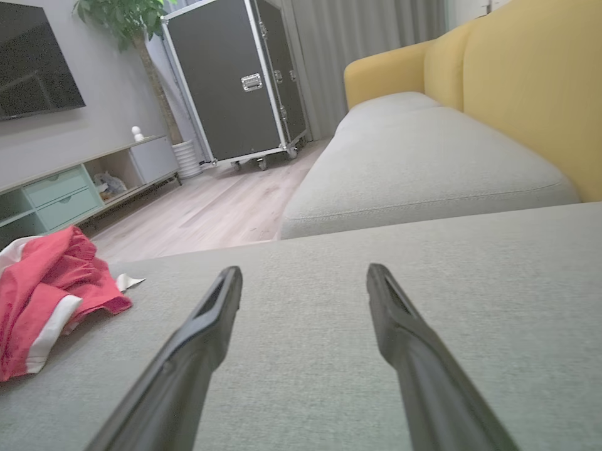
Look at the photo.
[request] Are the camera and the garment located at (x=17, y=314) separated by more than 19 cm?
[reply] yes
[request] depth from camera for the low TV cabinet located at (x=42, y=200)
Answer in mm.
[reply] around 1840 mm
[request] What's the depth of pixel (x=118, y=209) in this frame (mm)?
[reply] around 2774 mm
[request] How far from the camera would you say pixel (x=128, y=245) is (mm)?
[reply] around 1805 mm
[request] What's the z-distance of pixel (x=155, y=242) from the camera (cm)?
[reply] around 173.1 cm
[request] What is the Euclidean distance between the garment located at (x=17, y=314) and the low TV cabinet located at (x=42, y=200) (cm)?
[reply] around 199.6 cm
